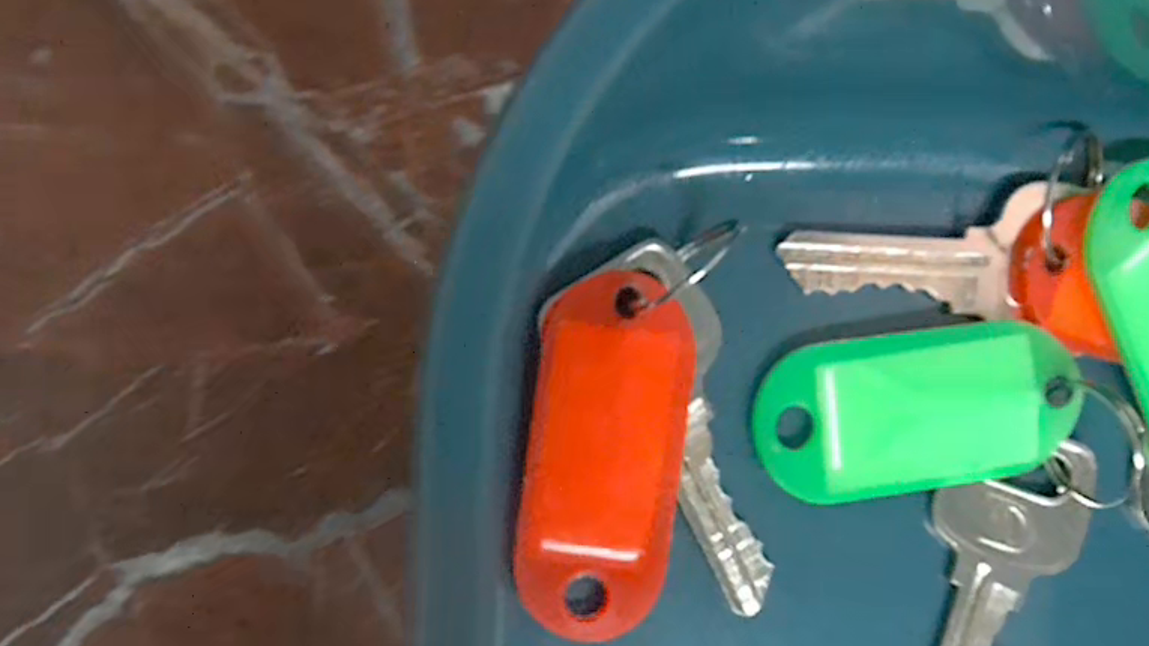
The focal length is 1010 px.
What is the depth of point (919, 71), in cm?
13.2
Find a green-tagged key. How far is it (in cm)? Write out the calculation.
Location: (916, 407)
Opposite edges: (752, 433), (1080, 389)
Size in pixels = sqrt((1080 - 752)^2 + (433 - 389)^2) = 331 px
True size ≈ 5.0 cm
Distance from the camera = focal length * true size / size in pixels = 1010 * 5.0 / 331 = 15.3 cm
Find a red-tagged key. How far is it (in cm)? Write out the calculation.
Location: (616, 377)
Opposite edges: (584, 642), (628, 269)
Size in pixels = sqrt((628 - 584)^2 + (642 - 269)^2) = 376 px
True size ≈ 4.9 cm
Distance from the camera = focal length * true size / size in pixels = 1010 * 4.9 / 376 = 13.2 cm
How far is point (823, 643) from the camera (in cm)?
15.2
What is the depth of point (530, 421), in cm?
14.3
